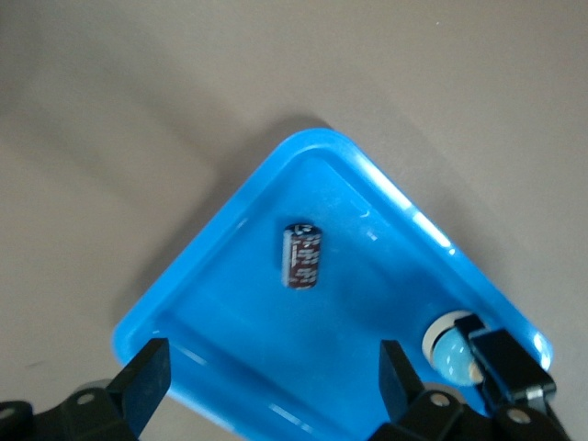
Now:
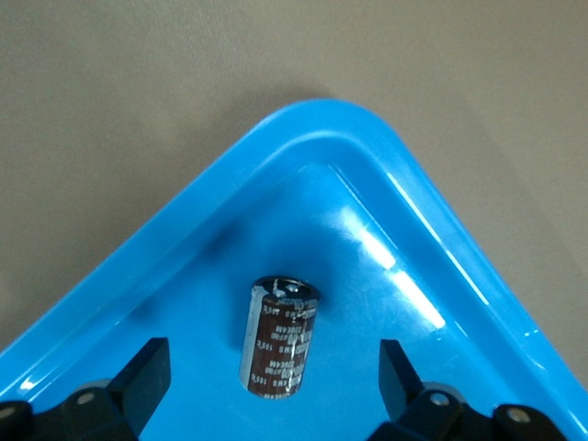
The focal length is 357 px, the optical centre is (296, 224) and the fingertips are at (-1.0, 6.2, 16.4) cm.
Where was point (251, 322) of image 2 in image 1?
[285, 250]
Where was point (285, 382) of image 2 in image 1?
[307, 280]
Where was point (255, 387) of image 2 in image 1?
[291, 284]
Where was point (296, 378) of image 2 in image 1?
[313, 277]
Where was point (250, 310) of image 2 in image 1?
[284, 243]
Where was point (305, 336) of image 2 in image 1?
[316, 254]
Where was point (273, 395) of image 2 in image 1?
[301, 287]
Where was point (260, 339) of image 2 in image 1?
[291, 258]
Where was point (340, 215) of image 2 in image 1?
[329, 185]
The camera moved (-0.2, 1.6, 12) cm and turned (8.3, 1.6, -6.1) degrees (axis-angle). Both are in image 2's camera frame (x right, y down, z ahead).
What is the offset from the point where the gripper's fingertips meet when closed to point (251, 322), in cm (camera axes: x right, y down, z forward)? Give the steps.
Same point in image 1: (285, 250)
Lens distortion: small, but the point shifts too little to triangulate reliably
Depth ≈ 15.0 cm
Right of the camera = (x − centre x) × depth ÷ focal length = (251 − 296) × 15.0 ÷ 357 = -1.9 cm
Down from the camera = (y − centre y) × depth ÷ focal length = (322 − 224) × 15.0 ÷ 357 = 4.1 cm
From the fingertips = (right, down, depth) − fingertips = (-1.9, 4.1, 15.0) − (-1.0, 6.2, 16.4) = (-0.9, -2.1, -1.4) cm
Would closing now pinch that exact spot? no
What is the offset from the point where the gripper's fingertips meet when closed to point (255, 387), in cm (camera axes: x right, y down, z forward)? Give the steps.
Same point in image 1: (291, 284)
Lens distortion: small
Without the rotation = (291, 284) rotated by (-8.3, -1.6, 6.1) degrees = (271, 337)
Parallax in y = 337 − 387 = -50 px
Pixels from centre = 337 − 224 = 113 px
Depth = (focal length × move down − pixels from centre × move ahead) ÷ parallax = (357 × 1.6 − 113 × 12) ÷ (-50) = (571.2 − 1356) ÷ (-50) = -784.8 ÷ (-50) = 15.7 cm
Right of the camera = (x − centre x) × depth ÷ focal length = (255 − 296) × 15.7 ÷ 357 = -1.8 cm
Down from the camera = (y − centre y) × depth ÷ focal length = (387 − 224) × 15.7 ÷ 357 = 7.2 cm
From the fingertips = (right, down, depth) − fingertips = (-1.8, 7.2, 15.7) − (-1.0, 6.2, 16.4) = (-0.8, 1.0, -0.7) cm
Would closing now pinch that exact spot? yes
